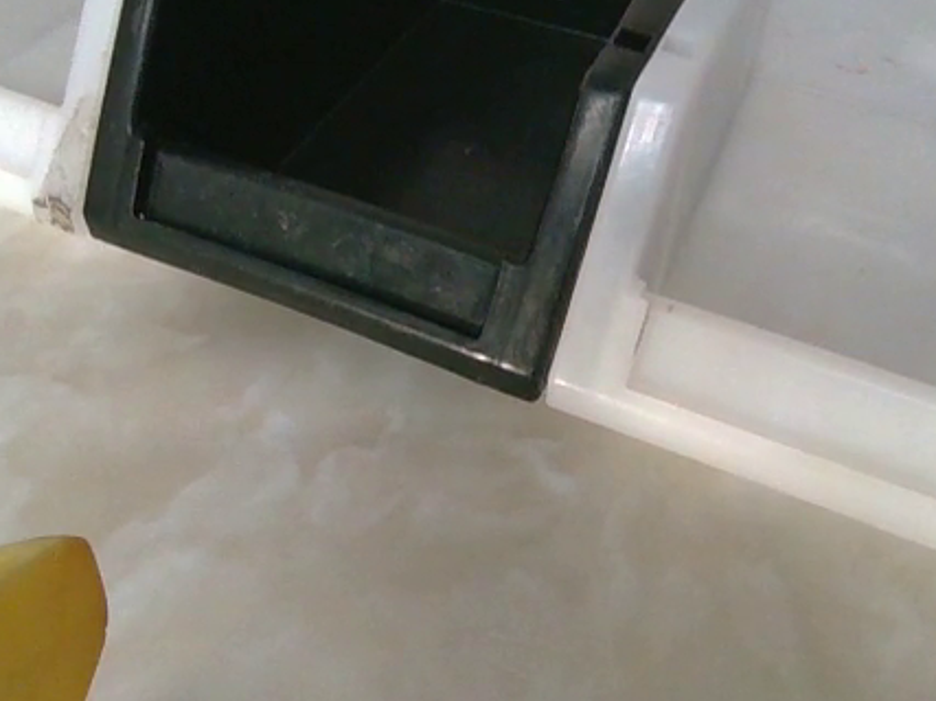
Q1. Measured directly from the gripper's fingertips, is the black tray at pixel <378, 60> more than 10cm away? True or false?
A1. true

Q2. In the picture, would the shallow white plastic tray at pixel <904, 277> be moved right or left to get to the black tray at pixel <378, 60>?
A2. left

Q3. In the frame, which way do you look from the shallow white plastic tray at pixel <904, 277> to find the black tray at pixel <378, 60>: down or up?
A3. up

